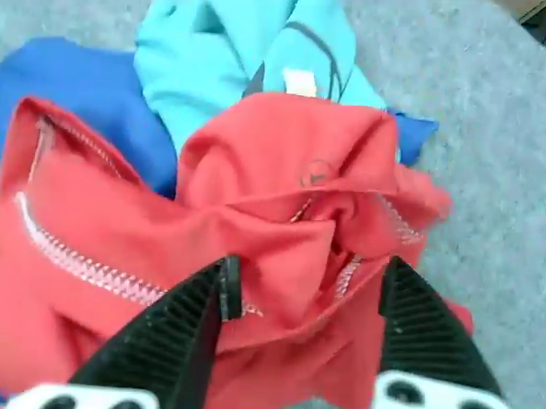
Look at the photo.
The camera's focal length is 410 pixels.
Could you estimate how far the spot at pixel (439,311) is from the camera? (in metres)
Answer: 0.099m
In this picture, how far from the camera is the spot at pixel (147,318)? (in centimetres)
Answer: 9.8cm
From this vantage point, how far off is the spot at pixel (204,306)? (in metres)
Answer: 0.109m
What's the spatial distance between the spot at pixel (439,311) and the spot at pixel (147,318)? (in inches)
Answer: 2.8in
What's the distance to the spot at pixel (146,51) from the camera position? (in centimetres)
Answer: 20.5cm
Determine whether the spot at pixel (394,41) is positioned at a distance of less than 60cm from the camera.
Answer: Yep
